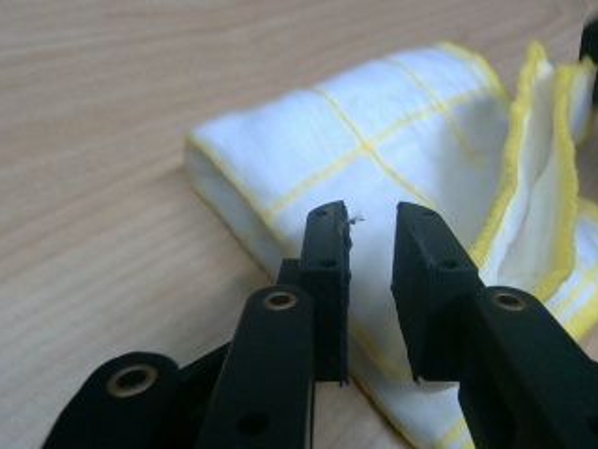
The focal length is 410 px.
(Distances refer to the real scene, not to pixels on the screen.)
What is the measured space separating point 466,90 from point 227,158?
111 mm

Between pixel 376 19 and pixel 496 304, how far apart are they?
0.764 feet

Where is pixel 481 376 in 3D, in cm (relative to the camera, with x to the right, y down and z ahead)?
(3.0, 2.5, 6.5)

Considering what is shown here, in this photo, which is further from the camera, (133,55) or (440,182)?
(133,55)

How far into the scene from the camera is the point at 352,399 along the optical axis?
4.59 inches

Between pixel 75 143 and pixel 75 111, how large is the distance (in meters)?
0.018

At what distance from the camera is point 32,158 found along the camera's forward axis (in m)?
0.151

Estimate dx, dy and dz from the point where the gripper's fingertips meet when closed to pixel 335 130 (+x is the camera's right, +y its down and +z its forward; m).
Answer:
(-0.007, -0.039, 0.023)

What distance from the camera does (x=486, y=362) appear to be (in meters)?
0.061

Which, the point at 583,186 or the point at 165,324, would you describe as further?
the point at 583,186

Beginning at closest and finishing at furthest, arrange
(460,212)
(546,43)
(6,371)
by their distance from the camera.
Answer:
(6,371)
(460,212)
(546,43)

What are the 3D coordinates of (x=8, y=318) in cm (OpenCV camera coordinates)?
(-7.9, 2.6, 11.8)

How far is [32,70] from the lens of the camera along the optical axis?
177 millimetres

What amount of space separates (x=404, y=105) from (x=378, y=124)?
0.067 feet

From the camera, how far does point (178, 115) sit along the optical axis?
0.174m

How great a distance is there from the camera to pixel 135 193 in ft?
0.486

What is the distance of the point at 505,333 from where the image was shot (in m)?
0.060

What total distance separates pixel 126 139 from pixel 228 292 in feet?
0.252

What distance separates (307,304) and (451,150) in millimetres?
114

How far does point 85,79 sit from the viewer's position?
179mm

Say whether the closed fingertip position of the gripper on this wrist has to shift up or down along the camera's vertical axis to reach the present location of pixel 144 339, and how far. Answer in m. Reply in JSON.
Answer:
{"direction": "down", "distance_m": 0.025}

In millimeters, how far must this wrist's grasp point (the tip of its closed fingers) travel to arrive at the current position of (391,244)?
15

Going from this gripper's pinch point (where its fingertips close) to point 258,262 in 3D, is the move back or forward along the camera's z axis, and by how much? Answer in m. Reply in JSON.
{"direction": "forward", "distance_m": 0.025}

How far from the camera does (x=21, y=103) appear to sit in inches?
6.50

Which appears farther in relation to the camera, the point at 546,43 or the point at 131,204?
the point at 546,43

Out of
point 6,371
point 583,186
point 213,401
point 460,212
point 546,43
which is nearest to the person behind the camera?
point 213,401

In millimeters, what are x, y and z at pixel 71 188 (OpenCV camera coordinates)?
(-78, -13, 146)
